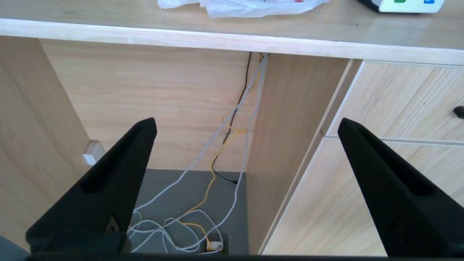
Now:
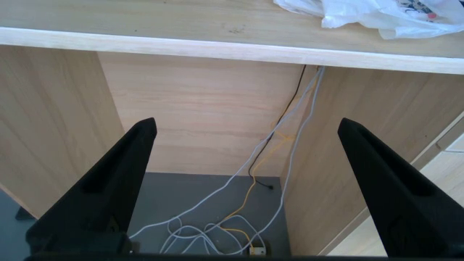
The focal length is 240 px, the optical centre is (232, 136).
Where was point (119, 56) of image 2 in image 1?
[64, 49]
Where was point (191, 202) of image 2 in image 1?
[152, 197]
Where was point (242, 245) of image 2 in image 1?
[199, 239]
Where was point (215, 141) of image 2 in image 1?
[175, 135]
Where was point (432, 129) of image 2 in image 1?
[319, 114]
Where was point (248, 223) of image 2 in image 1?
[208, 218]
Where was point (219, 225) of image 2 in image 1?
[178, 220]
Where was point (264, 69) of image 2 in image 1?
[210, 61]
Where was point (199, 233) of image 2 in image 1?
[157, 227]
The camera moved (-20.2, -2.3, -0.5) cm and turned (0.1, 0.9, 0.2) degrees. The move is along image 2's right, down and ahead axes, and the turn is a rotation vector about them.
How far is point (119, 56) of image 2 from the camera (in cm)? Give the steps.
Match in image 1: (64, 49)
Lens distortion: small
With the camera's turn undone = (64, 49) rotated by (-0.1, -0.9, -0.2) degrees = (58, 49)
Parallax in x = 58 - 119 = -61 px
Pixels from centre = 58 - 232 = -174 px
Depth = (focal length * move right - pixels from centre * move ahead) / parallax = (240 * (-20.2) - (-174) * (-0.5)) / (-61) = (-4848 - 87) / (-61) = -4935 / (-61) = 80.9 cm
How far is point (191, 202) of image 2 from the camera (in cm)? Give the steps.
Match in image 1: (152, 197)
Lens distortion: small
With the camera's turn undone = (152, 197) rotated by (-0.1, -0.9, -0.2) degrees = (148, 198)
Parallax in x = 148 - 191 = -43 px
Pixels from centre = 148 - 232 = -84 px
Depth = (focal length * move right - pixels from centre * move ahead) / parallax = (240 * (-20.2) - (-84) * (-0.5)) / (-43) = (-4848 - 42) / (-43) = -4890 / (-43) = 113.7 cm
